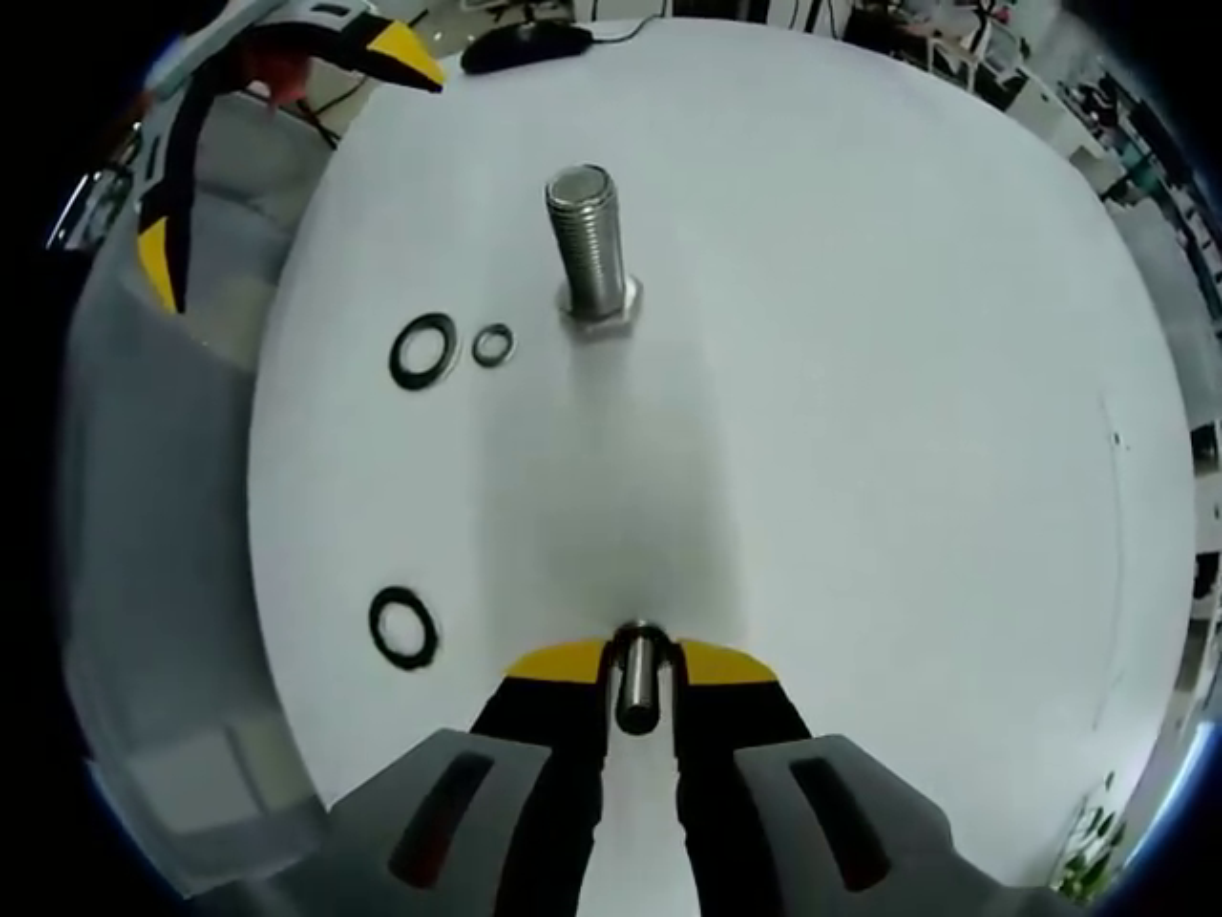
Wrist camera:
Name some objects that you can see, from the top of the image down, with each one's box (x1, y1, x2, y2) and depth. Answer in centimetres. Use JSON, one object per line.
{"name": "silver metal bolt", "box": [544, 164, 640, 332], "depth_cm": 8.6}
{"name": "black ring washer", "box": [390, 313, 458, 392], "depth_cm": 15.5}
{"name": "black ring washer", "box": [369, 586, 439, 671], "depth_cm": 13.8}

